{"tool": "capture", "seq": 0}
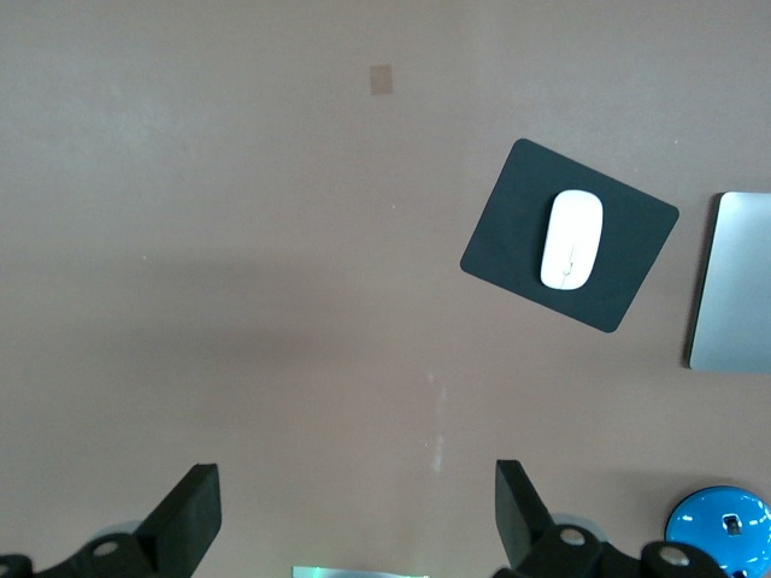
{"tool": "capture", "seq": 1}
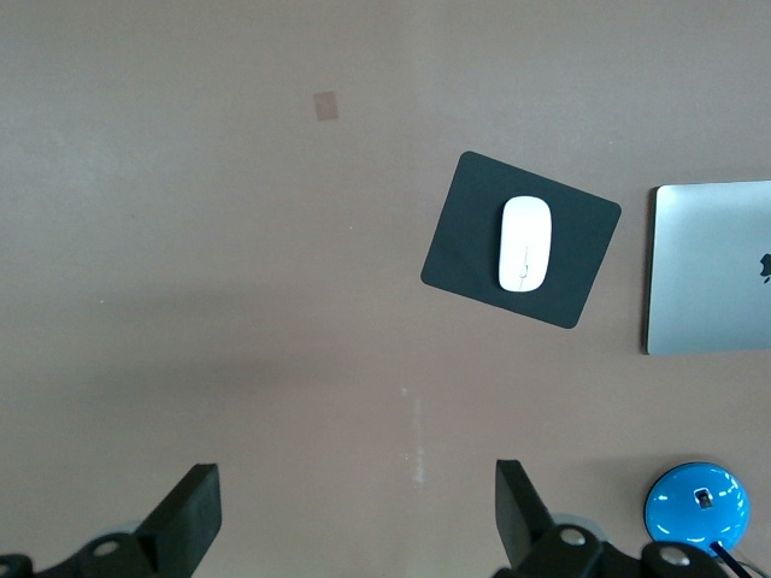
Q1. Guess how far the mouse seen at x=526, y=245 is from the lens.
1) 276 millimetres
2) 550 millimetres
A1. 2)

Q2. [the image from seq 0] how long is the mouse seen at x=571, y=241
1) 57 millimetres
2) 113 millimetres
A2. 2)

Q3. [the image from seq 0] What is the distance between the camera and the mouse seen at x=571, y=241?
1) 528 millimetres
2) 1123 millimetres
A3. 1)

